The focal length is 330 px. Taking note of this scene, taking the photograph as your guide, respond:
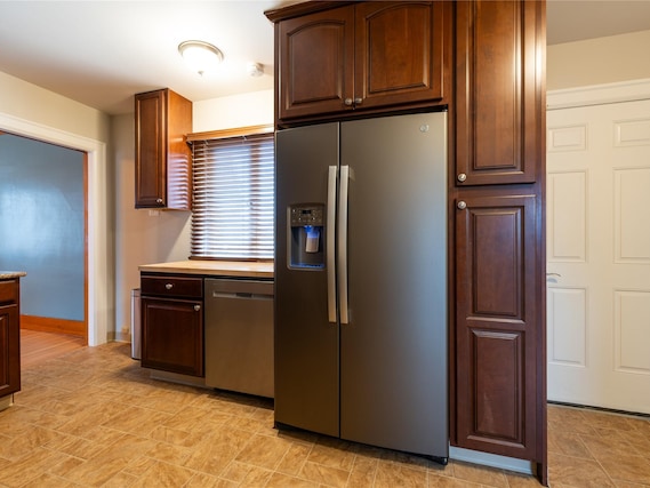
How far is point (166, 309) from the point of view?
8.28ft

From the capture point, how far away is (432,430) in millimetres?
1642

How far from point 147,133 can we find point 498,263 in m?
3.09

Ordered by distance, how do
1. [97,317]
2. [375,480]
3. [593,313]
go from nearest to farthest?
[375,480] < [593,313] < [97,317]

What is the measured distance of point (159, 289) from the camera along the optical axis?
2.55 m

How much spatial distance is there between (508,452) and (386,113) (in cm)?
178

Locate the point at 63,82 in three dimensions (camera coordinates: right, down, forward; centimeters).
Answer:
(-232, -143, 289)

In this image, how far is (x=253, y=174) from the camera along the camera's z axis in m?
3.03

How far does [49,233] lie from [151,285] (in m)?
2.60

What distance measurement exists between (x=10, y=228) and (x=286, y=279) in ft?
15.1

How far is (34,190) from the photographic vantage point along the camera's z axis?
4117 mm

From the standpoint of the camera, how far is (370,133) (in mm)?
1694

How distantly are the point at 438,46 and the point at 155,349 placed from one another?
277cm

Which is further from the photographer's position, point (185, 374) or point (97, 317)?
point (97, 317)

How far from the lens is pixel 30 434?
6.25 ft

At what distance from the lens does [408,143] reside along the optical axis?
1639 mm

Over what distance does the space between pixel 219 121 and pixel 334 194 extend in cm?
207

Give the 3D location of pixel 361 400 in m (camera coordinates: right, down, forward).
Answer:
(0.19, 0.82, 1.74)

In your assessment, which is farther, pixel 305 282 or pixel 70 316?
pixel 70 316

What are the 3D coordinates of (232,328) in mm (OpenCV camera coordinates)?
(-653, 595, 2316)

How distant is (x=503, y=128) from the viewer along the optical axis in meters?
1.59

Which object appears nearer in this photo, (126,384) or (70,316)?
(126,384)

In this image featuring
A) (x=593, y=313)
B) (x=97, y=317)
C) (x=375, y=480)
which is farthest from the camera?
(x=97, y=317)
